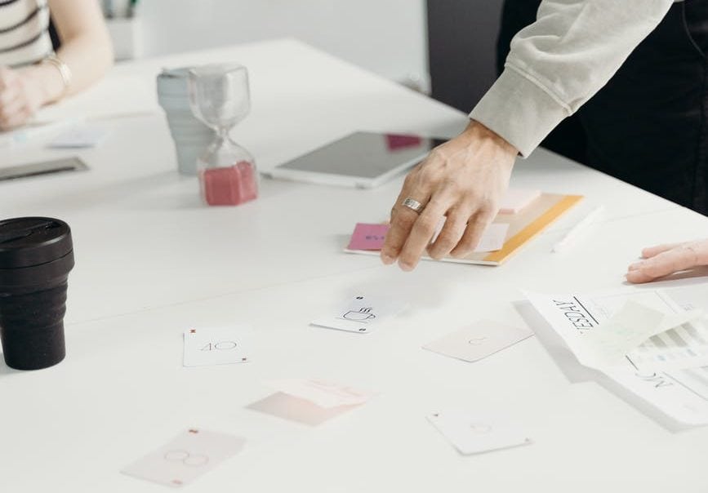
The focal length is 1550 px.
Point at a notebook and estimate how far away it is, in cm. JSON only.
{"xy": [516, 228], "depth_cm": 151.3}
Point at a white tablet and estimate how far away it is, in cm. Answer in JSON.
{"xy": [357, 160], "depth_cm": 174.5}
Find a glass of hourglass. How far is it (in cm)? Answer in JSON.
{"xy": [223, 116], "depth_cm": 163.2}
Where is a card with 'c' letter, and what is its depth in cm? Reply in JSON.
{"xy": [478, 340], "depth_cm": 129.0}
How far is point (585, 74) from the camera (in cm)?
145.6
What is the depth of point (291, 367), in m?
1.270
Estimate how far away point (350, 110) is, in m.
2.010
